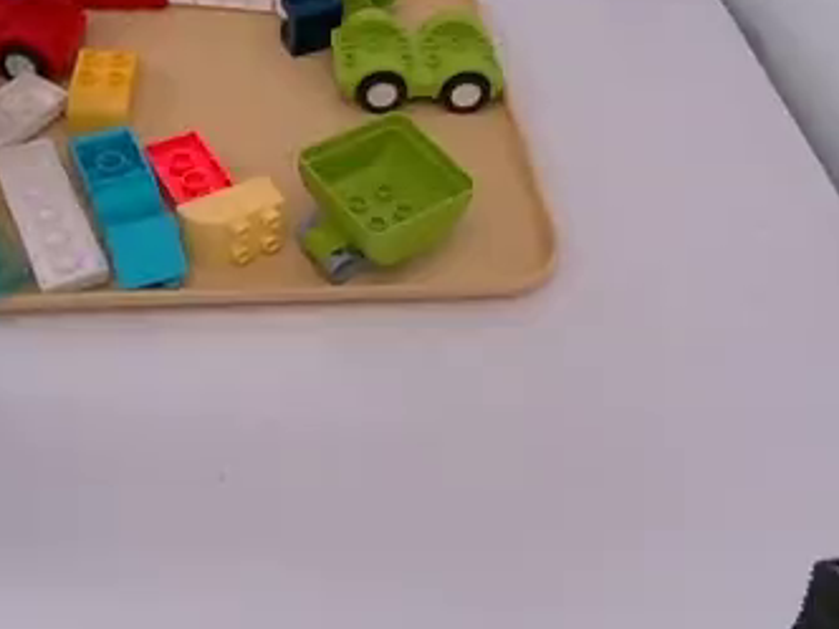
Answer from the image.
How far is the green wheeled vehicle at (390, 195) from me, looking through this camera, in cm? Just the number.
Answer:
48.7
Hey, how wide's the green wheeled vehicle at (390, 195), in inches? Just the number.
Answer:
3.2
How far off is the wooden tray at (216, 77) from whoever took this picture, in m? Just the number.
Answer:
0.577
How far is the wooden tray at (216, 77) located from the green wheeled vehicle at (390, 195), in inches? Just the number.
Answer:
5.9
